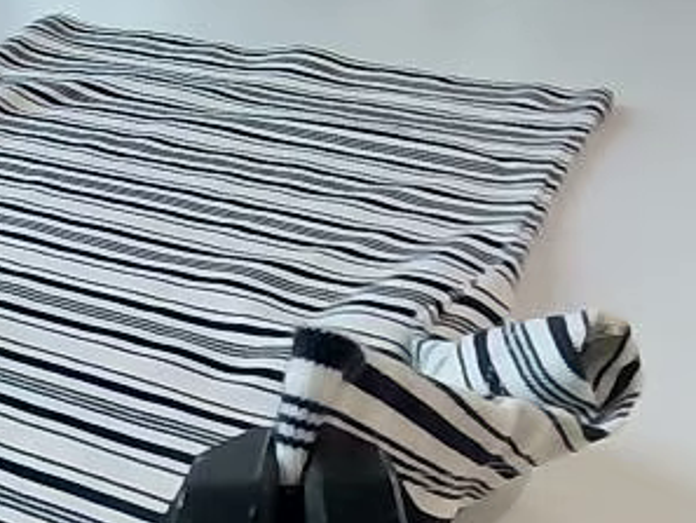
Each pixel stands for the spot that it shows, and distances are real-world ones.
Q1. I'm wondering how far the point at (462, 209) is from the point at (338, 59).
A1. I'd say 6.1 inches.

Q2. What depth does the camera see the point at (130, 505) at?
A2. The camera is 6.5 inches from the point at (130, 505).

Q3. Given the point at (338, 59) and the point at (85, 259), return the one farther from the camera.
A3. Looks like the point at (338, 59).

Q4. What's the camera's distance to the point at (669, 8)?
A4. About 18.9 inches from the camera.

